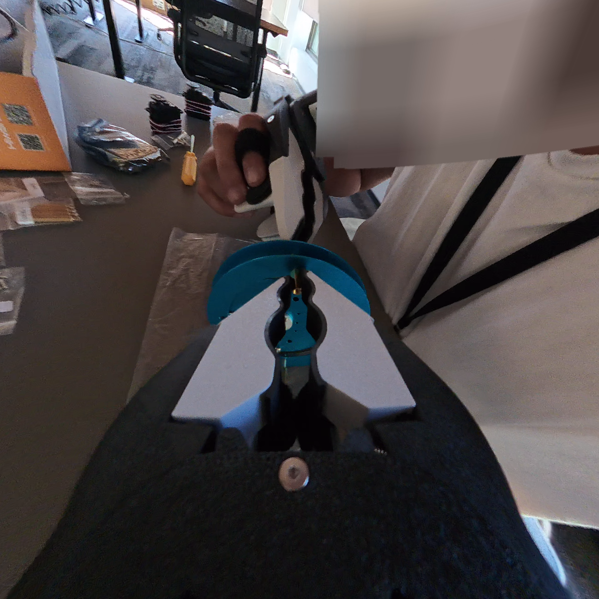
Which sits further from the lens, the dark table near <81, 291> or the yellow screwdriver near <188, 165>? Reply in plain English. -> The yellow screwdriver lies farther out.
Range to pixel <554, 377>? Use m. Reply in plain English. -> 0.168m or so.
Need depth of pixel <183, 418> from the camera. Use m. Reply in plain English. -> I'd say 0.064m.
